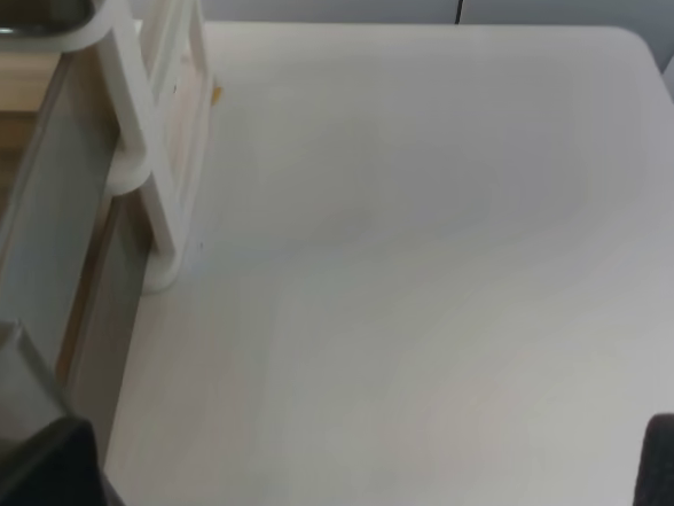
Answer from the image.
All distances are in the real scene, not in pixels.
the spot at (209, 278) to the spot at (260, 137) straight line: 13.0 cm
the spot at (518, 467) to the spot at (203, 233) straight line: 24.9 cm
the spot at (200, 40) to the spot at (373, 438) straight line: 31.5 cm
the spot at (373, 438) camera depth: 39.8 cm
the spot at (441, 41) distance to camera: 60.2 cm
nearer to lens (the spot at (518, 467) / the spot at (203, 233)): the spot at (518, 467)
lens-to-spot at (209, 278) distance: 45.5 cm
